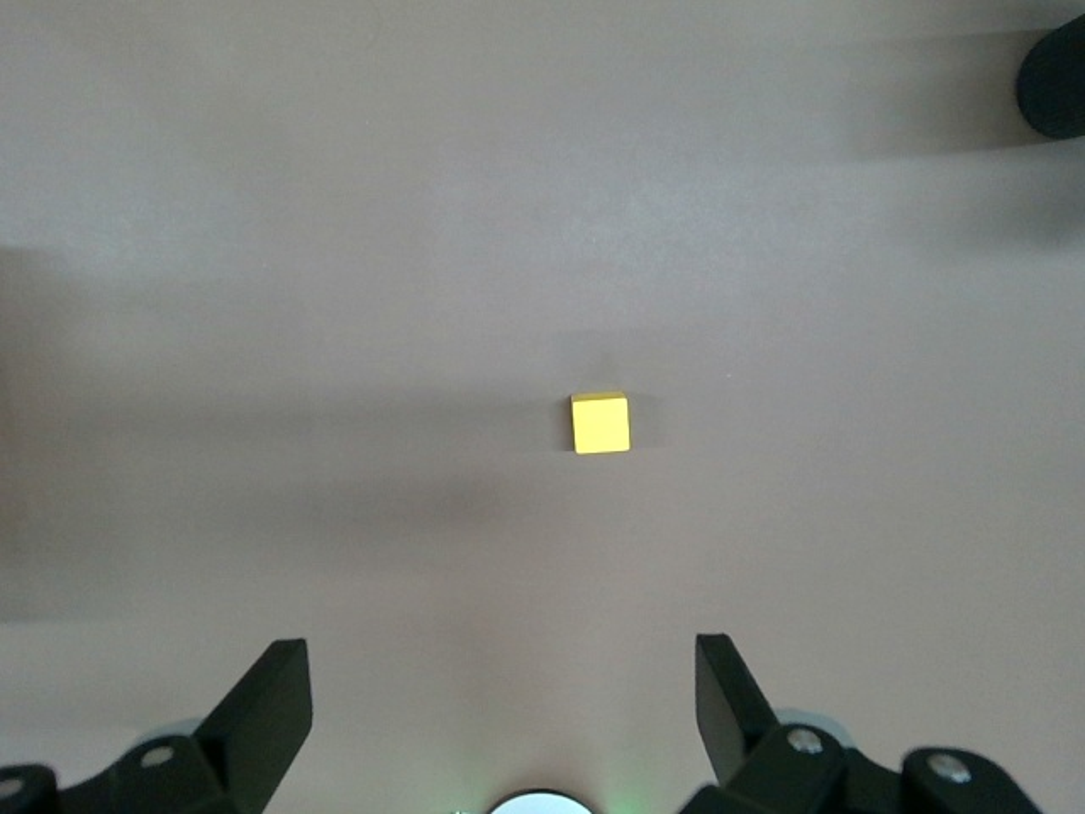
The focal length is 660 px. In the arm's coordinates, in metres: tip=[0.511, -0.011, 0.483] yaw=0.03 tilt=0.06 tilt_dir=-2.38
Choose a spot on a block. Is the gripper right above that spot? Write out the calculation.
Block: at (597, 426)
Where the gripper would land: (552, 394)
Offset right in the image ≈ 0.042 m
Offset up in the image ≈ -0.024 m
Image right, in the arm's axes = (cos(yaw), sin(yaw)) = (cos(0.03), sin(0.03)) = (1.000, 0.030)
Image up, in the arm's axes = (-sin(yaw), cos(yaw)) = (-0.030, 1.000)
Move = offset right × image right + offset up × image up = 0.042 × (1.000, 0.030) + (-0.024) × (-0.030, 1.000) = (0.043, -0.023) m
New position = tip + move = (0.511, -0.011) + (0.043, -0.023) = (0.554, -0.034) m
Distance to move = √(0.043² + (-0.023)²) = 0.049 m
Lined up (within 0.02 m)? 0.049 ≥ 0.02, so no
